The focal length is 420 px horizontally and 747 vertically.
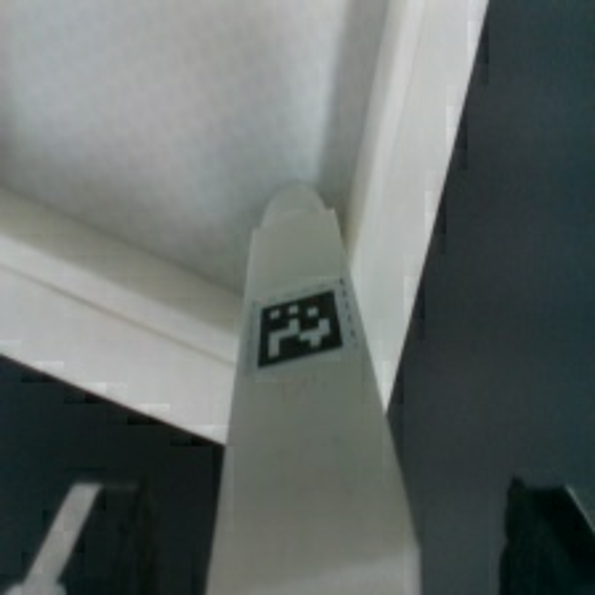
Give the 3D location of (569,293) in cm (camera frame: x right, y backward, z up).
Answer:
(12.7, -20.0, 0.0)

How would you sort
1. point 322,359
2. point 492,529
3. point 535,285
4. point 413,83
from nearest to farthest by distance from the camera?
1. point 322,359
2. point 413,83
3. point 535,285
4. point 492,529

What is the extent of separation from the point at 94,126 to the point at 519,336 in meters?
0.197

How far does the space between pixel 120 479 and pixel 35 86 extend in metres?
0.107

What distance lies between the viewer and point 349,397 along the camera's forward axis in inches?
3.28

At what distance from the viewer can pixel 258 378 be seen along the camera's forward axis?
0.093 metres

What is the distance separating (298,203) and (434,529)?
12.9 centimetres

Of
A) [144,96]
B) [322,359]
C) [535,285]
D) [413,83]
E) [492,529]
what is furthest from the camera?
[492,529]

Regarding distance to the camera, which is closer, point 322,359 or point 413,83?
point 322,359

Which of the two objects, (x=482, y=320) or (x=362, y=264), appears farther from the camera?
(x=482, y=320)

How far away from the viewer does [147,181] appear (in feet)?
0.574

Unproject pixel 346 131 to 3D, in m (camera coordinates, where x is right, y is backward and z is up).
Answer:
(0.019, -0.175, 0.038)

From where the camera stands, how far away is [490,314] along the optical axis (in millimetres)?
199

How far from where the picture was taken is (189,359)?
6.53 inches

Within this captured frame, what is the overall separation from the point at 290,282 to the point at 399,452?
4.57 inches

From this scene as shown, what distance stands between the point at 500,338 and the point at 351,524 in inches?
6.47

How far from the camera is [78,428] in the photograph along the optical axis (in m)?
0.200

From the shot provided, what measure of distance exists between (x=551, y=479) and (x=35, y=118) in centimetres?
26.1

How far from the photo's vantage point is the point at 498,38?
17.4 centimetres

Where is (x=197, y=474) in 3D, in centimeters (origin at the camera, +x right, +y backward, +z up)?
(-5.2, -20.9, -5.1)

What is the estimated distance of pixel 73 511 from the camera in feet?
0.249

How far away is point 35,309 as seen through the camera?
0.159 m
